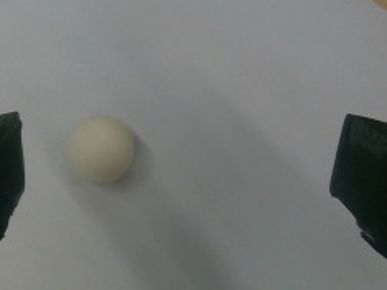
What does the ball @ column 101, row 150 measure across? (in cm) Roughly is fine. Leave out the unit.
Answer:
4
